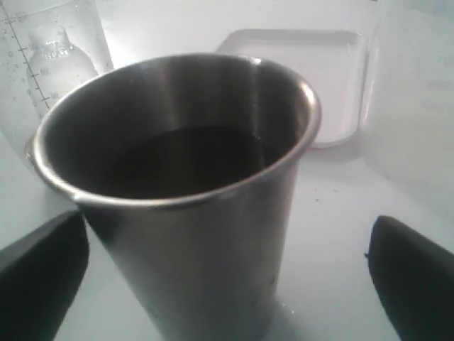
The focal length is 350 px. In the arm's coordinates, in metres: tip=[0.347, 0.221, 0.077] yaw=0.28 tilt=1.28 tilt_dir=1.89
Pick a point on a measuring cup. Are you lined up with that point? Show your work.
Measuring cup: pixel (54, 49)
Where the gripper would land, going straight down: (237, 304)
Gap right in the image ≈ -0.101 m
Gap up in the image ≈ 0.131 m
Image right, in the arm's axes = (cos(yaw), sin(yaw)) = (cos(0.28), sin(0.28)) = (0.961, 0.276)
Image up, in the arm's axes = (-sin(yaw), cos(yaw)) = (-0.276, 0.961)
Move = gap right * image right + gap up * image up = -0.101 * (0.961, 0.276) + 0.131 * (-0.276, 0.961) = (-0.133, 0.098) m
Goal = tip + move = (0.347, 0.221) + (-0.133, 0.098) = (0.214, 0.319) m
Distance to move = sqrt((-0.133)^2 + 0.098^2) = 0.165 m
Lined up (within 0.02 m)? 0.165 >= 0.02, so no
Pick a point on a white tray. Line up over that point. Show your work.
White tray: pixel (328, 57)
Where the gripper would land, going straight down: (237, 304)
Gap right in the image ≈ 0.120 m
Gap up in the image ≈ 0.340 m
Image right, in the arm's axes = (cos(yaw), sin(yaw)) = (cos(0.28), sin(0.28)) = (0.961, 0.276)
Image up, in the arm's axes = (-sin(yaw), cos(yaw)) = (-0.276, 0.961)
Move = gap right * image right + gap up * image up = 0.120 * (0.961, 0.276) + 0.340 * (-0.276, 0.961) = (0.021, 0.360) m
Goal = tip + move = (0.347, 0.221) + (0.021, 0.360) = (0.368, 0.581) m
Distance to move = sqrt(0.021^2 + 0.360^2) = 0.361 m
Lined up before moving (within 0.02 m)? 0.361 >= 0.02, so no
